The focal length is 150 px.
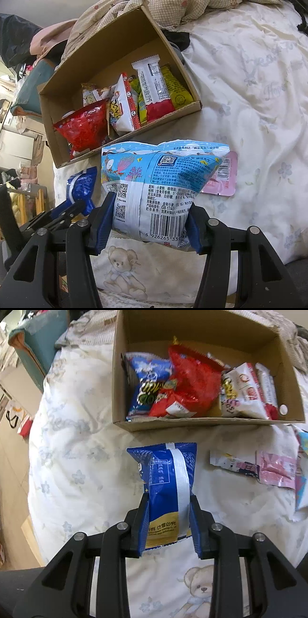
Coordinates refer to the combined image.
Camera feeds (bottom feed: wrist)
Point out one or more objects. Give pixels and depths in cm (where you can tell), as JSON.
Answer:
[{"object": "cardboard box", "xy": [206, 423]}, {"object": "red bag", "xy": [192, 381], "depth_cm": 12.0}, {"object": "small white-and-purple packet", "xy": [233, 463], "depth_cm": 18.3}, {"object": "pink packet", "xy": [277, 470], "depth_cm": 18.1}, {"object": "white flowered bedspread", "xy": [73, 457], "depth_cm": 19.9}, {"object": "dark blue snack bag", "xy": [166, 480], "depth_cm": 10.9}]

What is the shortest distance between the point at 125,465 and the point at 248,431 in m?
0.21

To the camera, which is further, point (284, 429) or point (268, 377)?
point (284, 429)

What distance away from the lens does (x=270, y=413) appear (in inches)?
6.18

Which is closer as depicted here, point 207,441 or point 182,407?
point 182,407

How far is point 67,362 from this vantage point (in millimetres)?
301

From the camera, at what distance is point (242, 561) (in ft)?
0.38

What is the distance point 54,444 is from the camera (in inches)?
8.19

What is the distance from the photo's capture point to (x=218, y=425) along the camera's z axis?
21.1 centimetres

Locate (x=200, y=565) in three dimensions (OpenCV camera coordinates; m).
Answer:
(0.055, 0.130, 0.146)

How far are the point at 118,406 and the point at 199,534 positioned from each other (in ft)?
0.41

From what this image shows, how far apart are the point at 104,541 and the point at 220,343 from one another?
0.34m

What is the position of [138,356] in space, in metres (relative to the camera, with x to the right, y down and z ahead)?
(-0.024, -0.143, 0.156)

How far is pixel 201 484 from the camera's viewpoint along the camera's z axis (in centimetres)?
18.5

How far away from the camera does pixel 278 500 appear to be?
0.17 m

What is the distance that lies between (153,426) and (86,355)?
0.36 meters

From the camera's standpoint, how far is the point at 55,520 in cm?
16.9

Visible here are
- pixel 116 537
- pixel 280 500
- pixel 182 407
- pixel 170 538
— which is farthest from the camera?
pixel 280 500
